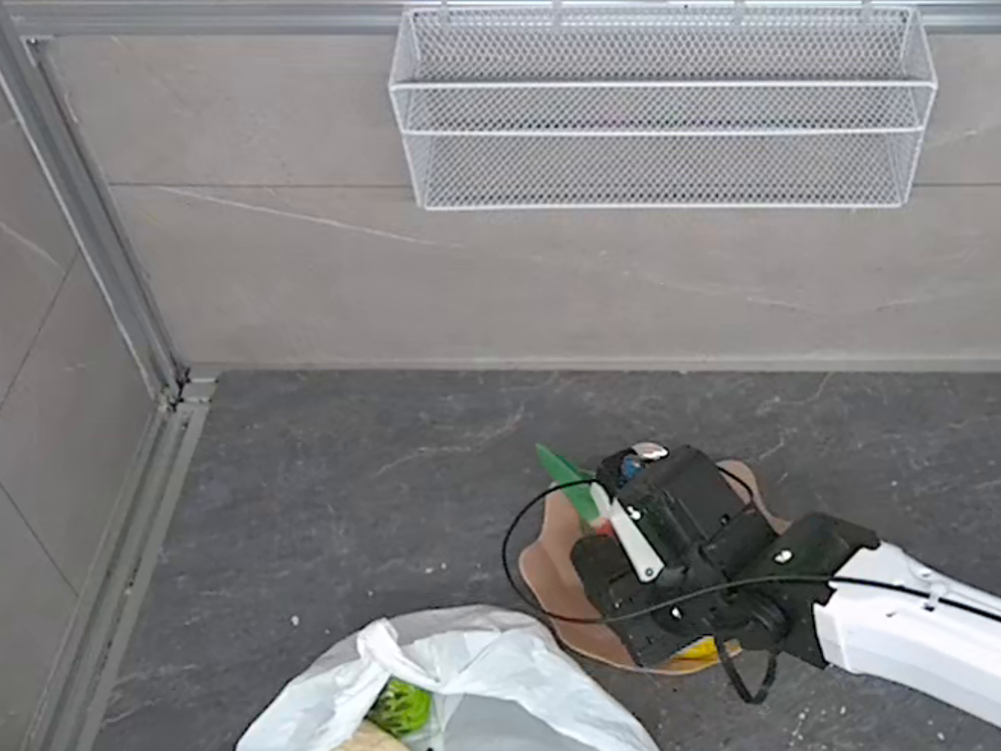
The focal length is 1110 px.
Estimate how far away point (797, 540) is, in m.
0.651
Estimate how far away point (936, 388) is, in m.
1.217
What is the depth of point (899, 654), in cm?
59.5
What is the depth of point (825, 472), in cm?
114.3
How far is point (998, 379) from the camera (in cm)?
121.5
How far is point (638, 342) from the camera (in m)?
1.241
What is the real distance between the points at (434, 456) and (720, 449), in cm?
30.0
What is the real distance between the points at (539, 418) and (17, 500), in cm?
49.4
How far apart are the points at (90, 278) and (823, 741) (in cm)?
84.4
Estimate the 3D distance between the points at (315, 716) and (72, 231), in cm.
63.3
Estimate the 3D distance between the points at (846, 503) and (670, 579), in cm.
41.5
